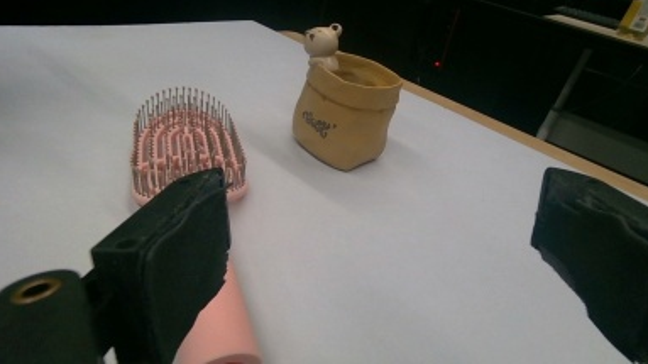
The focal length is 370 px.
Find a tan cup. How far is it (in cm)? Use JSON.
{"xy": [347, 99], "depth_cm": 27.5}
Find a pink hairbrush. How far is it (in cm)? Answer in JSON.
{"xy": [186, 141], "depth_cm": 25.7}
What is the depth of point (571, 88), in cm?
150.9
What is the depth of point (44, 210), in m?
0.210
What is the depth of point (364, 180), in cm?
30.4
